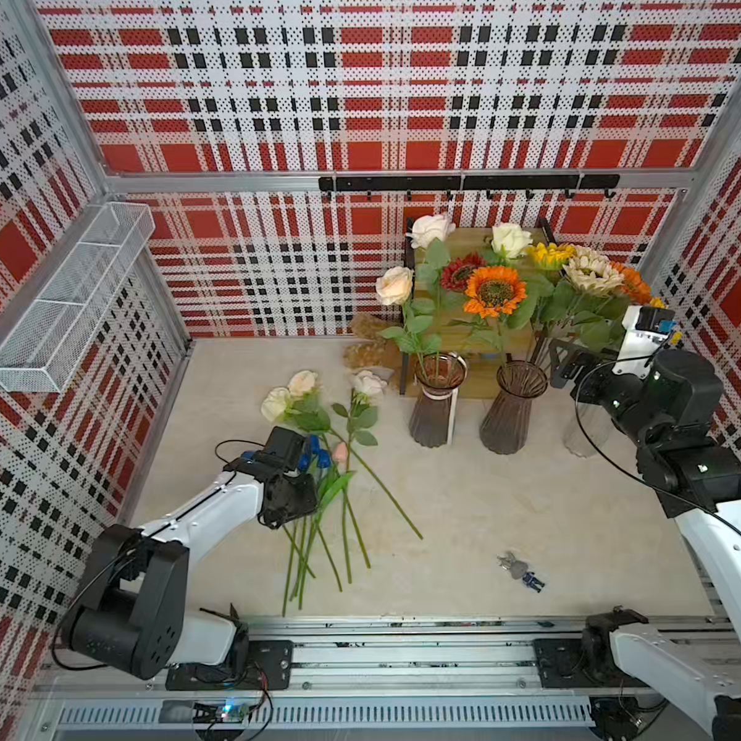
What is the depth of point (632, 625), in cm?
64.9
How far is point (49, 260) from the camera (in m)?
0.772
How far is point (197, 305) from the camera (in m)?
1.214
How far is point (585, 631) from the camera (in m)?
0.683
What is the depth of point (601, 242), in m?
1.067
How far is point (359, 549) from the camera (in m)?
0.878
